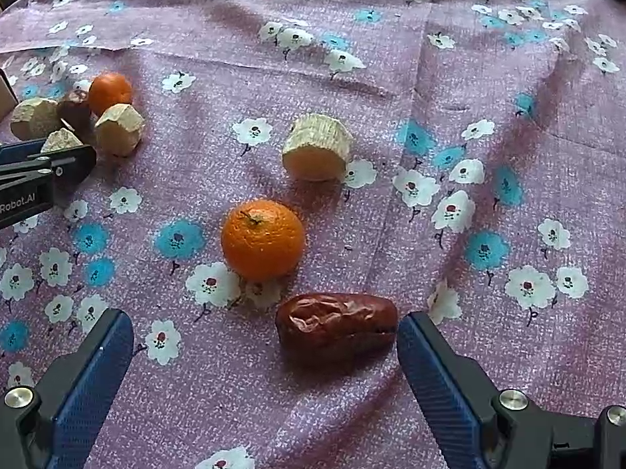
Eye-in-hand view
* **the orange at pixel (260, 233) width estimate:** 3.6 centimetres
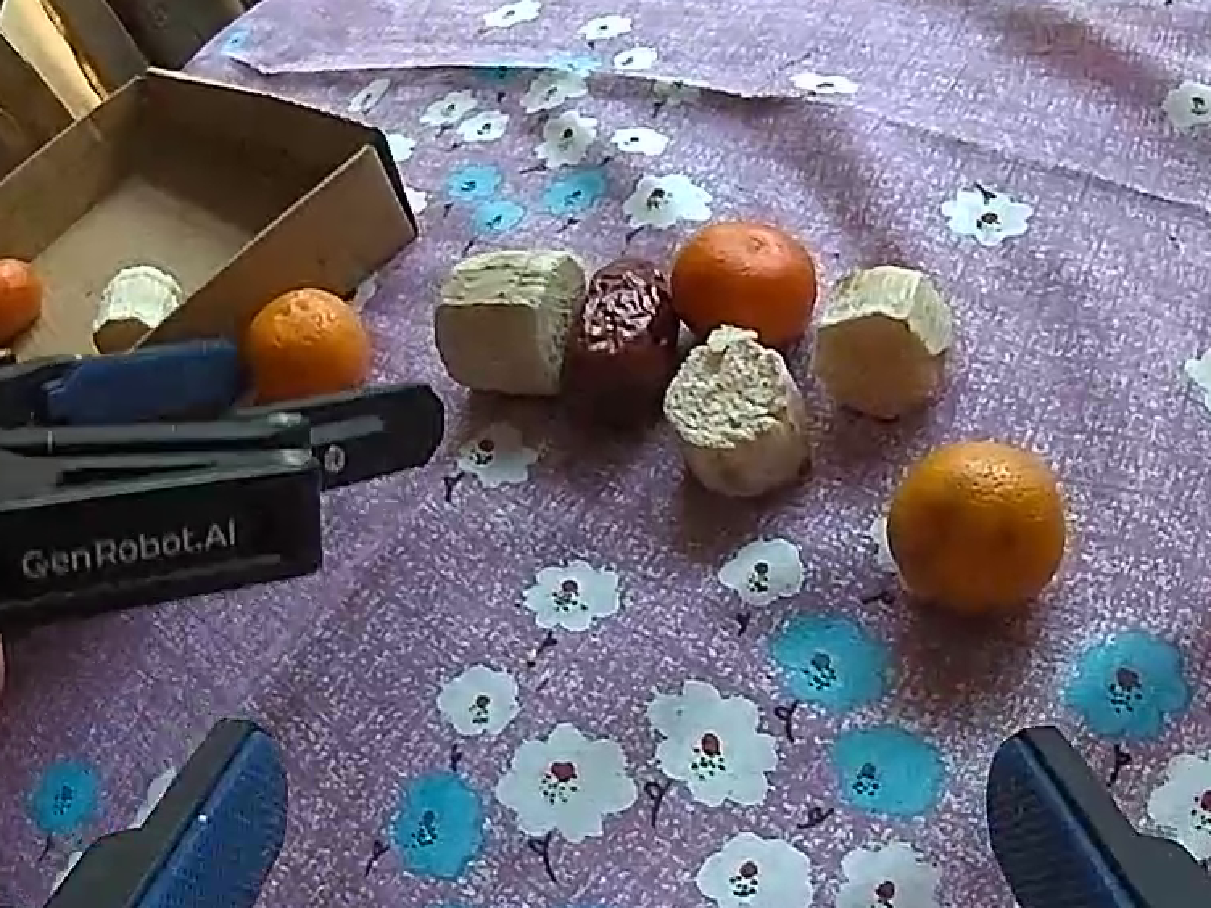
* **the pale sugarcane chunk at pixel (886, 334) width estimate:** 2.8 centimetres
